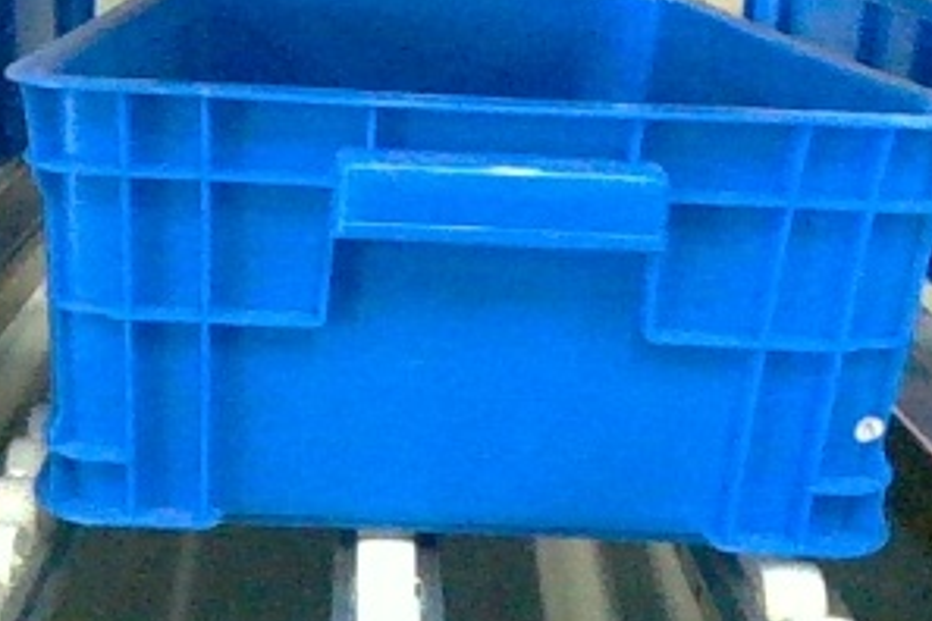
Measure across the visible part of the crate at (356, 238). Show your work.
Real size ≈ 28.7 cm
Edges: (48, 225), (926, 263)
Apparent size = √((926 - 48)² + (263 - 225)²) = 879 px
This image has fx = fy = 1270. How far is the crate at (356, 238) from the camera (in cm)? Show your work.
Depth = focal length × real size / apparent size = 1270 × 28.7 / 879 = 41.5 cm
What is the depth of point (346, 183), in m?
0.38
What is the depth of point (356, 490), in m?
0.45
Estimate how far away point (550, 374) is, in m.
0.43
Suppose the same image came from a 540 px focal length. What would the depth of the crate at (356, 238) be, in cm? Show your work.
Depth = focal length × real size / apparent size = 540 × 28.7 / 879 = 17.6 cm
